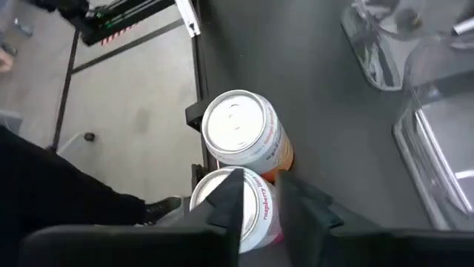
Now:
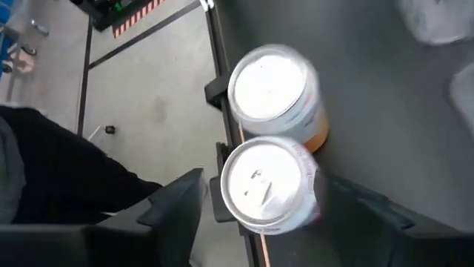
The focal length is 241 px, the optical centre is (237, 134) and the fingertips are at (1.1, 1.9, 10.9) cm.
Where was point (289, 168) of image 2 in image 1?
[249, 196]
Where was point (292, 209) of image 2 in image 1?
[249, 232]
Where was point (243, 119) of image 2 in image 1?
[213, 150]
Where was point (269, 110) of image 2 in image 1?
[236, 143]
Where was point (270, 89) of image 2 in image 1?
[238, 126]
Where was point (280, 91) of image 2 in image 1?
[246, 129]
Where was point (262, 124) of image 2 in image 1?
[229, 155]
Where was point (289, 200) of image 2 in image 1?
[249, 223]
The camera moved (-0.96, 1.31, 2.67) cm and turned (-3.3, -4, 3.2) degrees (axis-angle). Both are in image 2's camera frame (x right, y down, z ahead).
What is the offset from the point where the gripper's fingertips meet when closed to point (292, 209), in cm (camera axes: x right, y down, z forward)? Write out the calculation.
Match in image 1: (249, 232)
Lens distortion: small
With the camera's turn undone = (249, 232) rotated by (3.3, 4, -3.2) degrees = (271, 215)
Disparity in x = 271 - 292 = -21 px
Pixels from centre = 271 - 237 = 34 px
Depth = (focal length * move right - pixels from centre * move ahead) / disparity = (241 * (-0.96) - 34 * 2.67) / (-21) = (-231.36 - 90.78) / (-21) = -322.14 / (-21) = 15.3 cm
Right of the camera = (x - centre x) * depth / focal length = (292 - 237) * 15.3 / 241 = 3.5 cm
Down from the camera = (y - centre y) * depth / focal length = (209 - 134) * 15.3 / 241 = 4.8 cm
Offset = (right, down, depth) - fingertips = (3.5, 4.8, 15.3) - (1.1, 1.9, 10.9) = (2.4, 2.9, 4.4) cm
Between the fingers? no
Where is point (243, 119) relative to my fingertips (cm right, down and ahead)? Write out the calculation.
Match in image 1: (213, 150)
Lens distortion: small
With the camera's turn undone = (213, 150) rotated by (3.3, 4, -3.2) degrees = (230, 137)
Disparity in y = 137 - 119 = 18 px
Pixels from centre = 137 - 134 = 3 px
Depth = (focal length * move down - pixels from centre * move ahead) / disparity = (241 * 1.31 - 3 * 2.67) / 18 = (315.71 - 8.01) / 18 = 307.7 / 18 = 17.1 cm
Right of the camera = (x - centre x) * depth / focal length = (243 - 237) * 17.1 / 241 = 0.4 cm
Down from the camera = (y - centre y) * depth / focal length = (119 - 134) * 17.1 / 241 = -1.1 cm
Offset = (right, down, depth) - fingertips = (0.4, -1.1, 17.1) - (1.1, 1.9, 10.9) = (-0.7, -3.0, 6.2) cm
Between the fingers? no
